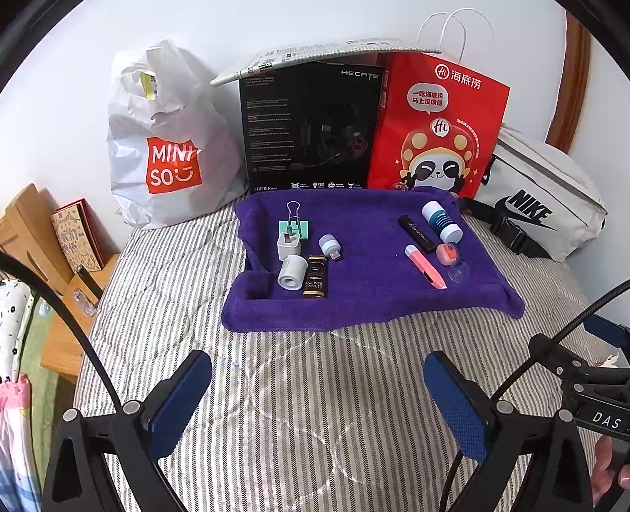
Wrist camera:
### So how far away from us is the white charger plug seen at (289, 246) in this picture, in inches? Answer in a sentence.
Its depth is about 12.2 inches.

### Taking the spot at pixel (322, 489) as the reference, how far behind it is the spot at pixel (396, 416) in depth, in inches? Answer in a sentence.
The spot at pixel (396, 416) sits 1.9 inches further back.

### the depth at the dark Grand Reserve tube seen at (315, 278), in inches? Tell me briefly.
Close to 11.7 inches.

